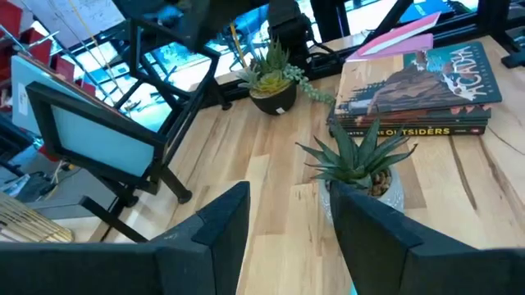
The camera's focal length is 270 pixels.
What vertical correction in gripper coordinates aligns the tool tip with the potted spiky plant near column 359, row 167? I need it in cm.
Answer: down by 6.0
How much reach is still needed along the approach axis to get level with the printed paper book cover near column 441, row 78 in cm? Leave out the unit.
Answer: 32.9
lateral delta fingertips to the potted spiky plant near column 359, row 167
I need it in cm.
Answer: right by 9.2
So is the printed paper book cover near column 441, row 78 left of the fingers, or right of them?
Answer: right
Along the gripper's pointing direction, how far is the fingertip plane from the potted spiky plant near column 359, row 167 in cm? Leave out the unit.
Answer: 16.7
